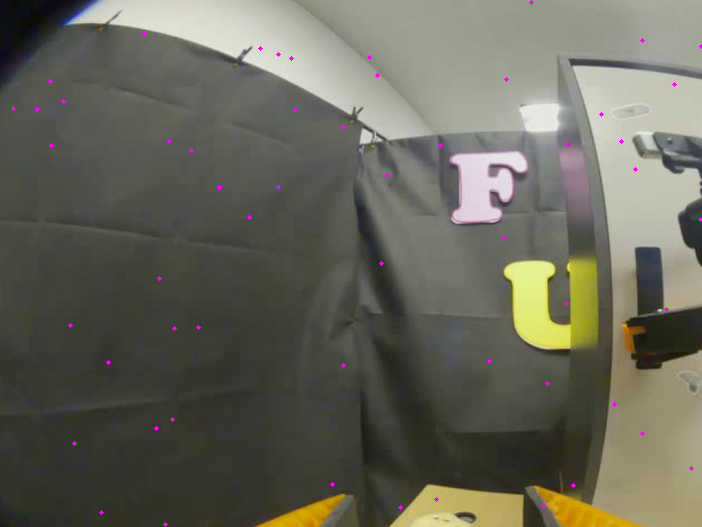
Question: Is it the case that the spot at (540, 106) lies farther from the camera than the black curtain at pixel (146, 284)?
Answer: Yep.

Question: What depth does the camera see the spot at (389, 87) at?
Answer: That's 249.6 cm.

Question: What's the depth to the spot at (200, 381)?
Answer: Its depth is about 74.7 cm.

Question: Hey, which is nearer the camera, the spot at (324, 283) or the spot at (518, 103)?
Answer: The spot at (324, 283) is nearer.

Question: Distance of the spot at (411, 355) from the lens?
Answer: Approximately 108.9 cm.

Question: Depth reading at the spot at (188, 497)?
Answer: Its depth is about 60.6 cm.

